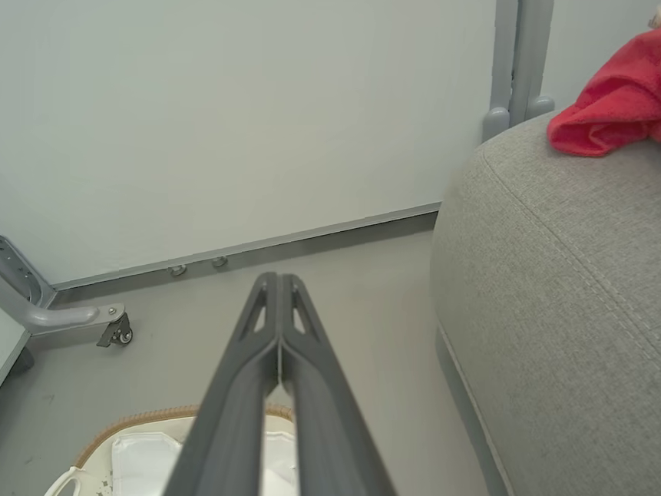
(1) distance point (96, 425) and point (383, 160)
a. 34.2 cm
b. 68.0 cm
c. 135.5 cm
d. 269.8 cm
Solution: b. 68.0 cm
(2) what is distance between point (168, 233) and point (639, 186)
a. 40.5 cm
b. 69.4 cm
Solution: b. 69.4 cm
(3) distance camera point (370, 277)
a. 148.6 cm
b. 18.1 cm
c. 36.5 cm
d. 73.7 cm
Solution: d. 73.7 cm
